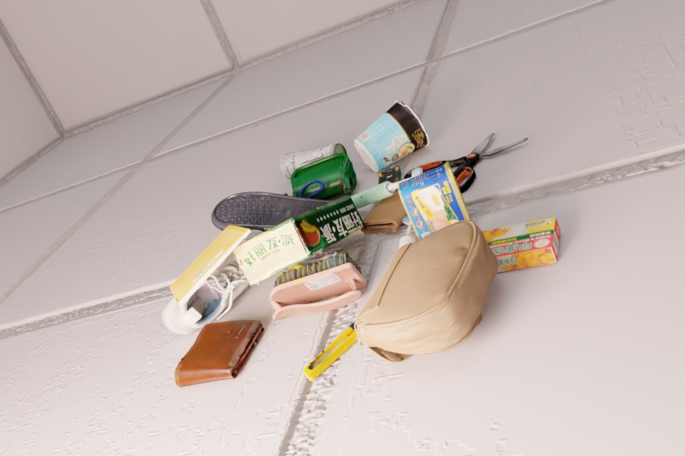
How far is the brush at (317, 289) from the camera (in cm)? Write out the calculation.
Opposite edges: (270, 304), (360, 271)
Actual span parallel to the image plane ≈ 14.0 cm
Apparent span = sqrt((360 - 270)^2 + (304 - 271)^2) = 96 px
Focal length ≈ 740 px
Depth = focal length * actual span / apparent span = 740 * 14.0 / 96 = 107.9 cm
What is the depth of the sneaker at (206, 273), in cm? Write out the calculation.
Opposite edges: (252, 231), (162, 323)
Actual span parallel to the image plane ≈ 21.0 cm
Apparent span = sqrt((252 - 162)^2 + (323 - 231)^2) = 129 px
Depth = focal length * actual span / apparent span = 740 * 21.0 / 129 = 120.5 cm
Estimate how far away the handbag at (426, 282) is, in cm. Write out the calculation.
Opposite edges: (474, 223), (392, 361)
Actual span parallel to the image plane ≈ 19.7 cm
Apparent span = sqrt((474 - 392)^2 + (361 - 223)^2) = 161 px
Depth = focal length * actual span / apparent span = 740 * 19.7 / 161 = 90.5 cm
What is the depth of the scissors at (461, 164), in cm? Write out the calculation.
Opposite edges: (404, 178), (527, 138)
Actual span parallel to the image plane ≈ 22.9 cm
Apparent span = sqrt((527 - 404)^2 + (178 - 138)^2) = 129 px
Depth = focal length * actual span / apparent span = 740 * 22.9 / 129 = 131.4 cm
